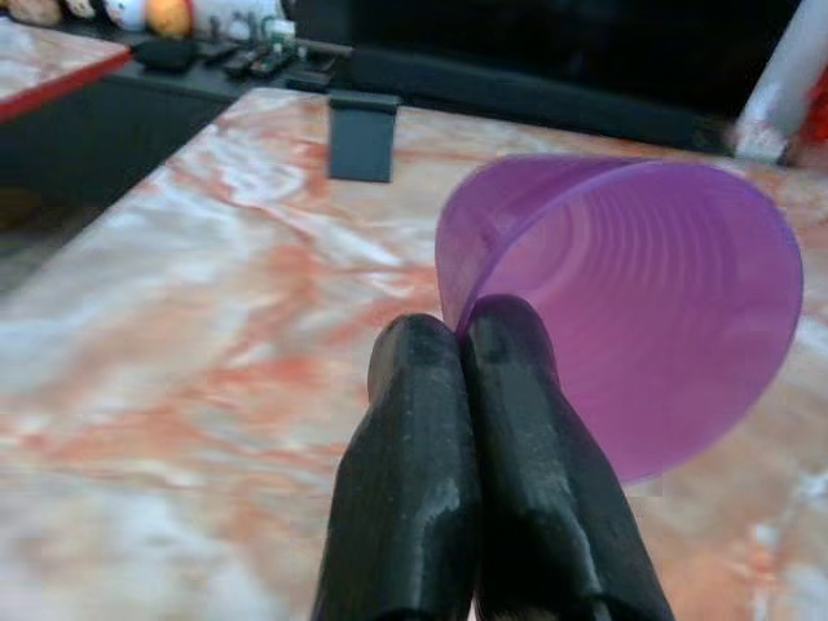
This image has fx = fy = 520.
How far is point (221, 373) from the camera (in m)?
0.316
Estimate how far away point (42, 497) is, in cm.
24.3
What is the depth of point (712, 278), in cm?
13.3
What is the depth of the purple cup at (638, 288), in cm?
13.7
